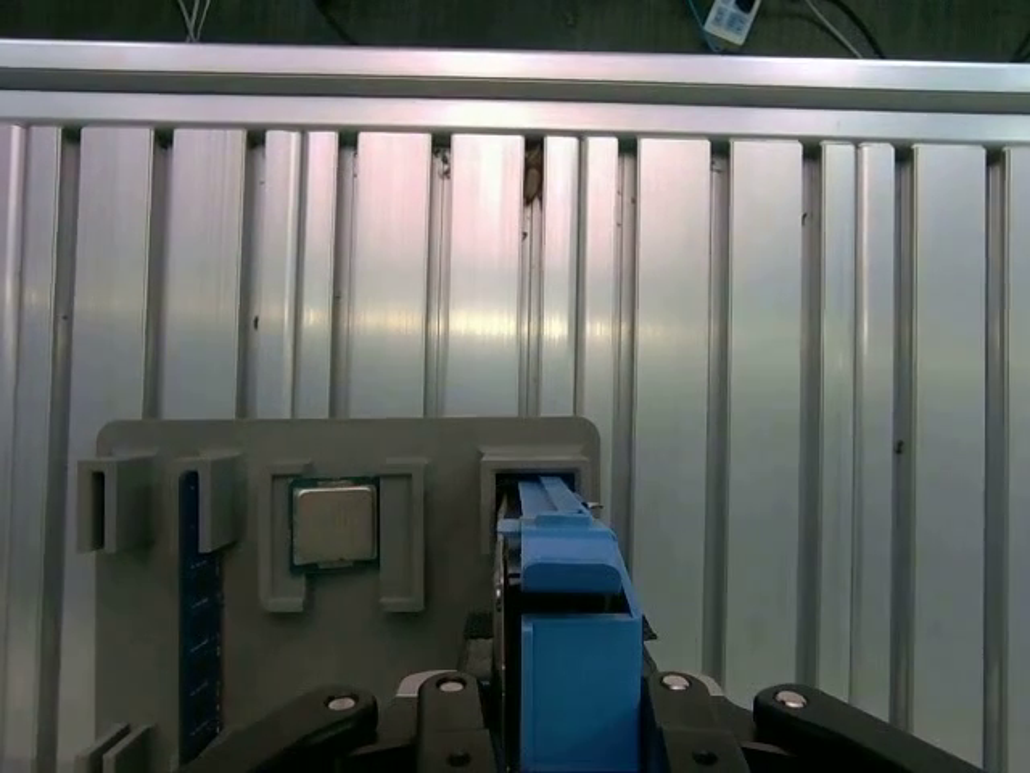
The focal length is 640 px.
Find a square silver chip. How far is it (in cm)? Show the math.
Location: (333, 511)
Endpoints: (292, 525), (375, 522)
Apparent size = √((375 - 292)² + (525 - 522)²) = 83 px
Actual size ≈ 3.2 cm
Distance = focal length · actual size / apparent size = 640 · 3.2 / 83 = 24.7 cm
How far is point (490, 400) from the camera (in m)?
0.269
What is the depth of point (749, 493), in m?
0.270
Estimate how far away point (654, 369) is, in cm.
27.1
